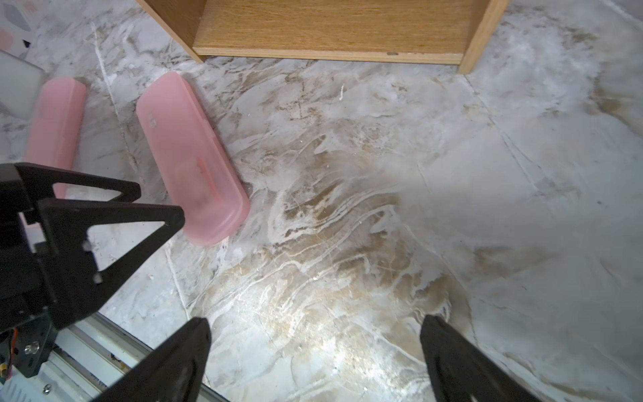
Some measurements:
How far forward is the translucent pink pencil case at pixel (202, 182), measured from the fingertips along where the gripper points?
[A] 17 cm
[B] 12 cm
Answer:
A
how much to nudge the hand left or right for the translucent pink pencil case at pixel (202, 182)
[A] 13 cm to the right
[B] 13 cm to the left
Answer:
B
